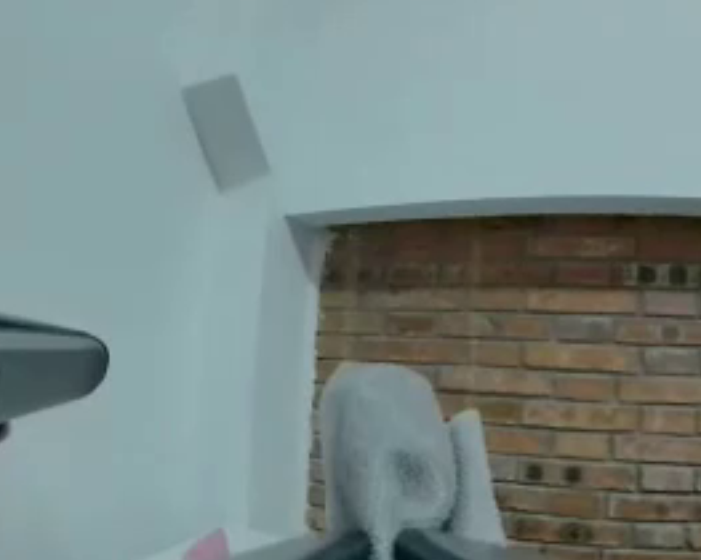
Please identify which of the cloth near column 374, row 534 and the point at column 427, row 121 is nearest the camera.
The cloth near column 374, row 534.

How much is the distance from the point at column 427, row 121 to the cloth near column 374, row 534? Answer in meters.
0.809 m.

How far is the point at column 531, row 78 away from the point at column 286, row 345? Answer in meters.
0.747 m.

